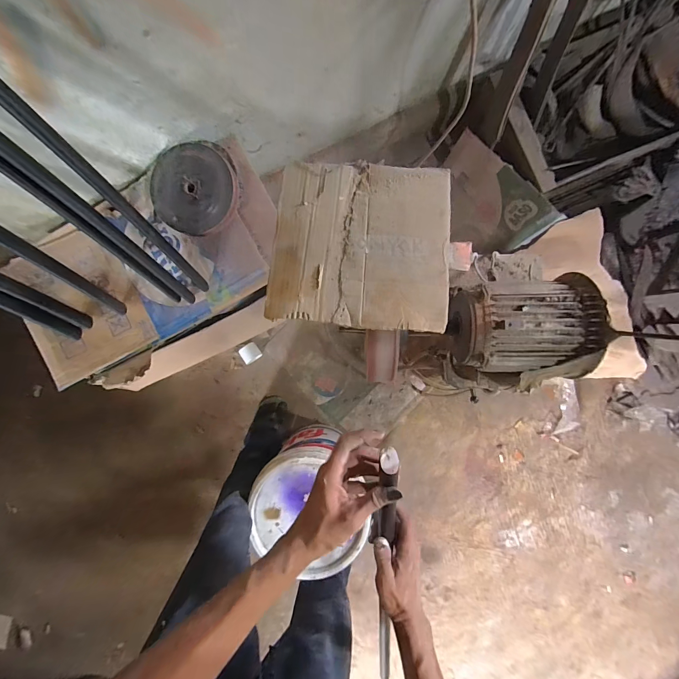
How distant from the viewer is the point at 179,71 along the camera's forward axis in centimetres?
61.6

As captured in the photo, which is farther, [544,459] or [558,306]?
[544,459]

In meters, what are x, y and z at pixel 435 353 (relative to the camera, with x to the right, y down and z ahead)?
(0.210, 0.030, 0.701)

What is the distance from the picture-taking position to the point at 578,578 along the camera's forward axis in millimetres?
1177

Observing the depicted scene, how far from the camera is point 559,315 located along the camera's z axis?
1.370ft

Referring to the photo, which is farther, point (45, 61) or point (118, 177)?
point (118, 177)

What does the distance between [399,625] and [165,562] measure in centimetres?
124.0

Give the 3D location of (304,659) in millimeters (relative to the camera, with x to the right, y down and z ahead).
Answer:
(-66, 604, 606)

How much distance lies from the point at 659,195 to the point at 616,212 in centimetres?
10.7

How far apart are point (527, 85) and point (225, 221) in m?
0.962

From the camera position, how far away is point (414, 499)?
112.1 centimetres

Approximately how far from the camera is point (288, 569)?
0.326 meters

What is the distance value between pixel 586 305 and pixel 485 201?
81.6 centimetres

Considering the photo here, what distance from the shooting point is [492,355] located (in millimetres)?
434

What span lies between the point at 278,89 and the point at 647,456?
1.644m

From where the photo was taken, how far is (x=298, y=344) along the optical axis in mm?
1124

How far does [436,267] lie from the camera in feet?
1.261

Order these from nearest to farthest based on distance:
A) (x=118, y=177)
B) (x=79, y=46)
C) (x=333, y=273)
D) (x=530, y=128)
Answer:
1. (x=333, y=273)
2. (x=79, y=46)
3. (x=118, y=177)
4. (x=530, y=128)

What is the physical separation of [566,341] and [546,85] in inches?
34.70

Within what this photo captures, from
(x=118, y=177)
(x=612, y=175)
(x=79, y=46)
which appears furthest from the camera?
(x=612, y=175)

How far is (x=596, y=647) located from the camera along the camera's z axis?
46.59 inches

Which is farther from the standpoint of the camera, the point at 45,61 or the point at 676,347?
the point at 676,347

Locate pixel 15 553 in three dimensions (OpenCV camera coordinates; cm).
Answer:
(-120.0, 79.2, 119.0)
